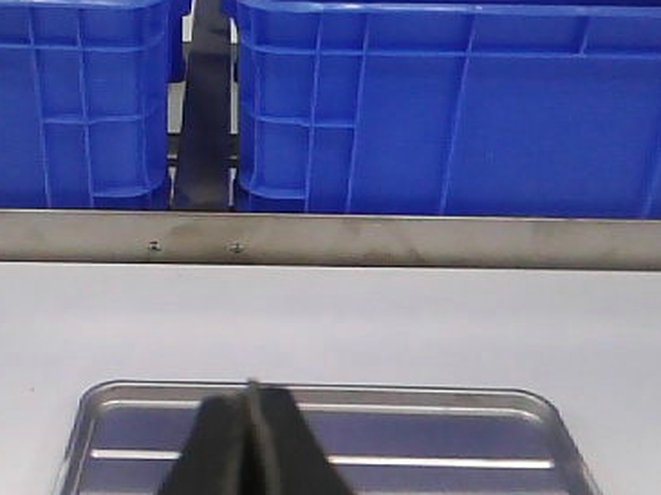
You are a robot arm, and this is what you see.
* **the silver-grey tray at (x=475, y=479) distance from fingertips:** 12.7 in
